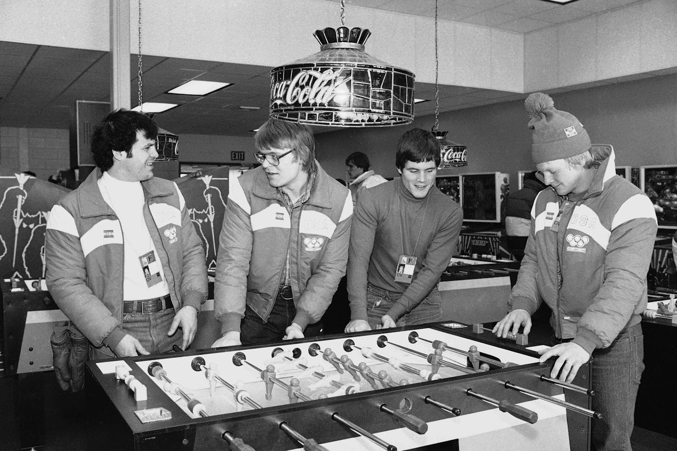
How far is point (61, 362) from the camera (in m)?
2.67
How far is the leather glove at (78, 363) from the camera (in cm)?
267.6
